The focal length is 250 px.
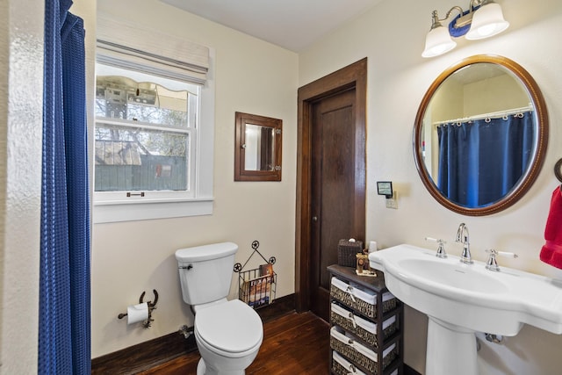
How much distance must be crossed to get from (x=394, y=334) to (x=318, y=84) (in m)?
1.98

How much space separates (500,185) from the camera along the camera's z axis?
123cm

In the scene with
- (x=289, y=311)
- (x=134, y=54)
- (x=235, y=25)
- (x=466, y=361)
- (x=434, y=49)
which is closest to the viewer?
(x=466, y=361)

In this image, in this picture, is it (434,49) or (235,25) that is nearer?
(434,49)

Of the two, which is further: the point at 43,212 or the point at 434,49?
the point at 434,49

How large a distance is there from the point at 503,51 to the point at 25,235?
5.95 ft

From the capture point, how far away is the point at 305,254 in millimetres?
2461

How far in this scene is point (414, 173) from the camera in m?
1.57

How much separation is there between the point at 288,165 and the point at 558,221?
181cm

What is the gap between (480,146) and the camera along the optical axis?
1.32 m

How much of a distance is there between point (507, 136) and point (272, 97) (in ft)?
5.64

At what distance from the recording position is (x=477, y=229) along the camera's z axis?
51.3 inches

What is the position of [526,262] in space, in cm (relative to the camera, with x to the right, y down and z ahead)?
(112, 34, 115)

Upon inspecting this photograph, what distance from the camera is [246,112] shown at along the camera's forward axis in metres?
2.18

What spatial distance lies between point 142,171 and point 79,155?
98 centimetres

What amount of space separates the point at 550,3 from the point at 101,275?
2.72 m

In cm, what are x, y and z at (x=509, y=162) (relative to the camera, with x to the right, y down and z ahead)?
(109, -12, 121)

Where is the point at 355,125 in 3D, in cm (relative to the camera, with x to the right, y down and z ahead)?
(59, -49, 200)

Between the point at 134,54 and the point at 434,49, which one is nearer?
the point at 434,49

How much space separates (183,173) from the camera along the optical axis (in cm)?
197

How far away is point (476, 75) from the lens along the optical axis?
4.30 ft

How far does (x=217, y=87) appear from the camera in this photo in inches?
79.6

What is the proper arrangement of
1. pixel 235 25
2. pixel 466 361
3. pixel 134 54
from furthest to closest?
pixel 235 25 > pixel 134 54 > pixel 466 361
